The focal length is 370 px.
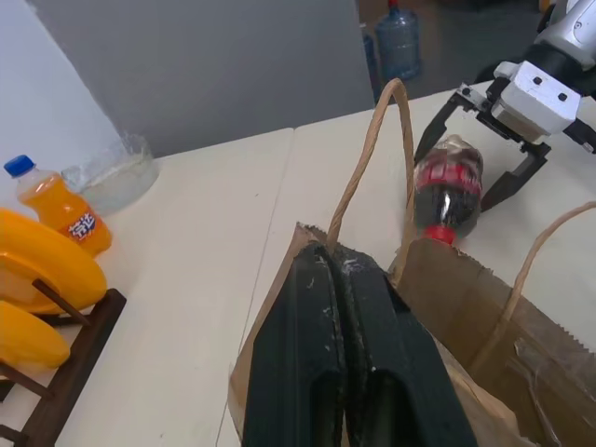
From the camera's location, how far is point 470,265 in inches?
8.94

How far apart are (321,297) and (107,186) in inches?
22.88

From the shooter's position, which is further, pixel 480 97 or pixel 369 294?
pixel 480 97

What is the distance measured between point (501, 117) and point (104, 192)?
537 mm

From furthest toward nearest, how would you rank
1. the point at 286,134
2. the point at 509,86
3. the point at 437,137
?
the point at 286,134, the point at 437,137, the point at 509,86

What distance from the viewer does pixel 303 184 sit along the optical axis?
485 millimetres

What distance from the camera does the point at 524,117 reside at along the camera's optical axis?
0.262 metres

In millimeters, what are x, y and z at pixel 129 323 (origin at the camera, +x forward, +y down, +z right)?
(397, 106, -181)

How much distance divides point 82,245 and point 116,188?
0.126 m

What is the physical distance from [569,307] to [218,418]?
0.275 meters

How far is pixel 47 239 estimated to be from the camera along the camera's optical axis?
1.032ft

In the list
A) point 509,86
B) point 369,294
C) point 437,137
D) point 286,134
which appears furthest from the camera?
point 286,134

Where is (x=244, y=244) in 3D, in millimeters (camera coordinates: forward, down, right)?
(433, 22, -62)

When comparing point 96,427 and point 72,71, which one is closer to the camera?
point 96,427

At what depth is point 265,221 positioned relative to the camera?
45.3cm

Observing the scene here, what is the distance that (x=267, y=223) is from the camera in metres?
0.450

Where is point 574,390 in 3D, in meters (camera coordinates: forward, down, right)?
(0.171, 0.078, 0.130)

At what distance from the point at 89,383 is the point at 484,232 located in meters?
0.405

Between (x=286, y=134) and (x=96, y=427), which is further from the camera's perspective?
(x=286, y=134)

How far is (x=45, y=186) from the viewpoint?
43.7 cm

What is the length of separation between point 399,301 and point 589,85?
1.007ft

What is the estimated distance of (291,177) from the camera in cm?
50.6

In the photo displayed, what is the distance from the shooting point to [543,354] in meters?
0.182
